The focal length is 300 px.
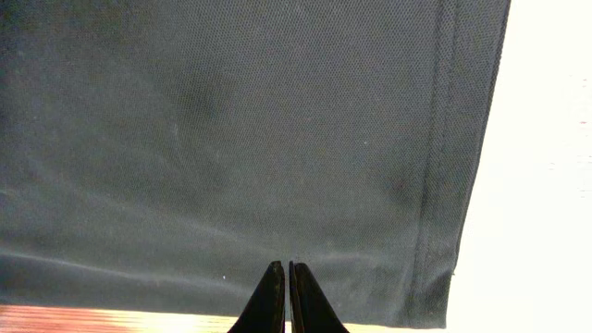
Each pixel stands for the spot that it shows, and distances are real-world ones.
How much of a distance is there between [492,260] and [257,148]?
0.141m

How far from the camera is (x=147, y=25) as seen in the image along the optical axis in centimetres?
11.3

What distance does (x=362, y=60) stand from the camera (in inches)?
4.42

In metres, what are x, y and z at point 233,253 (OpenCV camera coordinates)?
(-0.036, 0.053, 0.179)

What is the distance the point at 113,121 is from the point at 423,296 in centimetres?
19.7

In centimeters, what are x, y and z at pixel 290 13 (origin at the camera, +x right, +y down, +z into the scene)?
(-0.1, -5.4, 10.6)

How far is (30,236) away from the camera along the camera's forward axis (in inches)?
7.45

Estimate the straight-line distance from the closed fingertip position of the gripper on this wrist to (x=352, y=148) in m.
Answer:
0.063

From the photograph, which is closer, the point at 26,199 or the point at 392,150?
the point at 392,150

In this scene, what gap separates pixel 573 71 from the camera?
0.108m

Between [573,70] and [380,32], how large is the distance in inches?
2.80

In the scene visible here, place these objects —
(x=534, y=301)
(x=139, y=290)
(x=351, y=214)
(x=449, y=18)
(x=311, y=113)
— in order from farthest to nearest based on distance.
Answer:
(x=139, y=290)
(x=534, y=301)
(x=351, y=214)
(x=311, y=113)
(x=449, y=18)

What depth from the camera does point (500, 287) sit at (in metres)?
0.173

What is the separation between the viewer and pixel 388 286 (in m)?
0.183

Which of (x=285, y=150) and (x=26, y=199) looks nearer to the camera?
(x=285, y=150)

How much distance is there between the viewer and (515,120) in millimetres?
119

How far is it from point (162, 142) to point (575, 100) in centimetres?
17.3

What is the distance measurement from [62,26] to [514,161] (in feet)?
0.638

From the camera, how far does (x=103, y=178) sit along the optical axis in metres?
0.157

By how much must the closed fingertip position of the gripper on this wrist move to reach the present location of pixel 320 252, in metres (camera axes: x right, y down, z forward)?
(0.016, 0.015, 0.075)

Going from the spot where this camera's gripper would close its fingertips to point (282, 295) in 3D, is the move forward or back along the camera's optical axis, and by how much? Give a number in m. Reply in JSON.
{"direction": "back", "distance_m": 0.025}

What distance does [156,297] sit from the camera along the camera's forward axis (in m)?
0.211

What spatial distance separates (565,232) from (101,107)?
230 mm

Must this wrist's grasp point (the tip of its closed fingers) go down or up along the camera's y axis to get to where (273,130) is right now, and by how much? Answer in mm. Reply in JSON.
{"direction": "up", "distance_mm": 50}

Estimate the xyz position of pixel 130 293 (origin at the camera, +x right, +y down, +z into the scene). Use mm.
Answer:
(-116, 92, 213)

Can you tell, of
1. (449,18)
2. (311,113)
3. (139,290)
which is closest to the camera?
(449,18)
